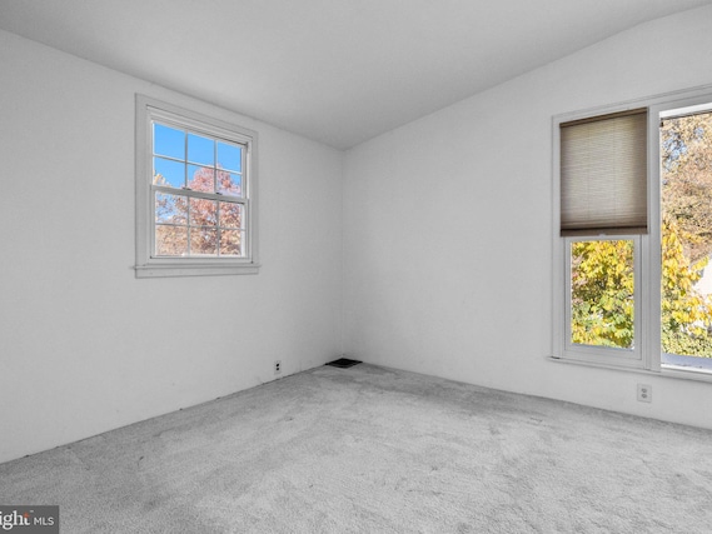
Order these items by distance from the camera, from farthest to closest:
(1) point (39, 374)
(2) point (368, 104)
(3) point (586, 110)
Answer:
(2) point (368, 104) > (3) point (586, 110) > (1) point (39, 374)

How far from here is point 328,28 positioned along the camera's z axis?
257 cm

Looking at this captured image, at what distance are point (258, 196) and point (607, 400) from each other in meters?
3.41

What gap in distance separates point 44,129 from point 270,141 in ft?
5.85

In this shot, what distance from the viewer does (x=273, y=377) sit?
3.86 m

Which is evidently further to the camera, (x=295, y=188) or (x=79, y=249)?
(x=295, y=188)

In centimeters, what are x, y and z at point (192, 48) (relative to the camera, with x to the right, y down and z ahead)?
(-106, -142, 258)

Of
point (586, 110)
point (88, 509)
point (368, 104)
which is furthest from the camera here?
point (368, 104)

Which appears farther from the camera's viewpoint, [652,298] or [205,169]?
[205,169]

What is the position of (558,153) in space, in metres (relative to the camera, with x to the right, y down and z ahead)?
(1.69, -0.95, 3.19)

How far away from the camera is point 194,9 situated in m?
2.26

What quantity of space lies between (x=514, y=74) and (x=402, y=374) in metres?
3.00

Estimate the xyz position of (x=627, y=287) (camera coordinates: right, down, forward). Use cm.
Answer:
(210, 15, 293)

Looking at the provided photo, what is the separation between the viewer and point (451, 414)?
2.93 metres

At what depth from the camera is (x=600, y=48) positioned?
3.00 meters

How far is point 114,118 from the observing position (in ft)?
9.16

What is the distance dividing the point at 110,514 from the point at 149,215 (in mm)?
1932

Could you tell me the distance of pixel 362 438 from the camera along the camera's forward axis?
256 centimetres

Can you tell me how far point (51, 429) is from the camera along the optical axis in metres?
2.51

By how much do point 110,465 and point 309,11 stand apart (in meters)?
2.90

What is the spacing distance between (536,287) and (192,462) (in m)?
2.84

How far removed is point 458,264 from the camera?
3760 mm

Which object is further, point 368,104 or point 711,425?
point 368,104
